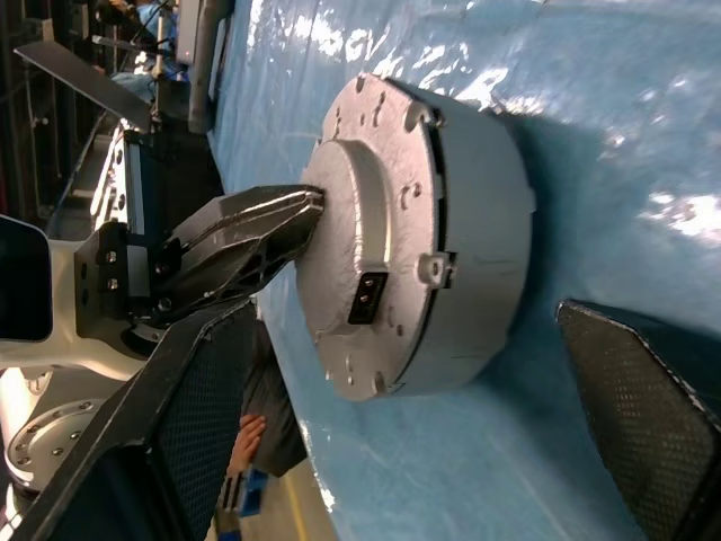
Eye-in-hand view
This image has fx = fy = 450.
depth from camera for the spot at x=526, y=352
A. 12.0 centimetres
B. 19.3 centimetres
A
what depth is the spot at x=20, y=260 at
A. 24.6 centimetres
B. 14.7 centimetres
B
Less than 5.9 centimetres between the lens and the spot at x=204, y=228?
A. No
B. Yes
A
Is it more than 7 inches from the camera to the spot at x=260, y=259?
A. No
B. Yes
A
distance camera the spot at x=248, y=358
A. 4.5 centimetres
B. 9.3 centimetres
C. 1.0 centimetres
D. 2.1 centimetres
B
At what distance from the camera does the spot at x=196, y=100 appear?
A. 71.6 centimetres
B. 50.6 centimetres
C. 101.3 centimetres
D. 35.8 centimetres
A
